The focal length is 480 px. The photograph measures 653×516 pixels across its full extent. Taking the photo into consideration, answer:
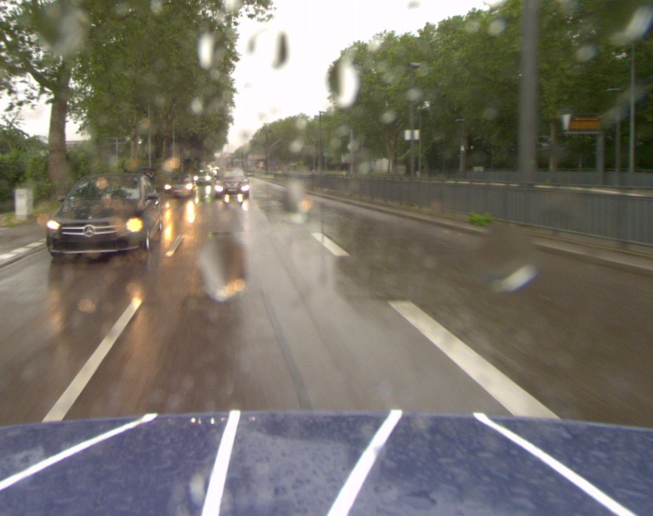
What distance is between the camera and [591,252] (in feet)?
28.7

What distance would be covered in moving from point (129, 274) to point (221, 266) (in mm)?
1578

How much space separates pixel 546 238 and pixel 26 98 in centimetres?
1539

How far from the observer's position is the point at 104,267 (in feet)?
25.2

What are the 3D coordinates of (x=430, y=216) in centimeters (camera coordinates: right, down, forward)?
(272, -125, 1419)

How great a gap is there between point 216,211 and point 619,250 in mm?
13338

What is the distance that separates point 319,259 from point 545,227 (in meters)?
4.33

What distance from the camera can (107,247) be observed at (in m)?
7.58

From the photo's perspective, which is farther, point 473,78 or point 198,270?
point 473,78

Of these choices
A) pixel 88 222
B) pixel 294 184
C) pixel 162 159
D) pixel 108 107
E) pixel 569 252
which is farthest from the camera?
pixel 162 159

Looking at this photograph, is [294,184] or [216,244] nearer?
[216,244]

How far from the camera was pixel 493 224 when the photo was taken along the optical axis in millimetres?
11520

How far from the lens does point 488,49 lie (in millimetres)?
41930

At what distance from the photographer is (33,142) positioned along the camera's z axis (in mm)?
46949

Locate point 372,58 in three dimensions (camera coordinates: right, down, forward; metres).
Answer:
(6.88, -31.10, 73.08)

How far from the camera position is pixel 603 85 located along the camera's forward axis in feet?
117

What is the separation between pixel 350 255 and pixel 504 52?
39.6 meters

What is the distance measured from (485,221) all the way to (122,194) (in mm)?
8066

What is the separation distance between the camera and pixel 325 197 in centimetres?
2394

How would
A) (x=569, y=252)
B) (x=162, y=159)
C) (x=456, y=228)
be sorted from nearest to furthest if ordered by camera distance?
(x=569, y=252), (x=456, y=228), (x=162, y=159)

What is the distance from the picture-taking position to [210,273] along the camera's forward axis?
7710 millimetres

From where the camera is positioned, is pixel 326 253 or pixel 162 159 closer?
pixel 326 253

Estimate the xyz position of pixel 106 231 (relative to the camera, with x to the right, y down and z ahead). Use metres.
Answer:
(-3.75, -0.40, 7.56)
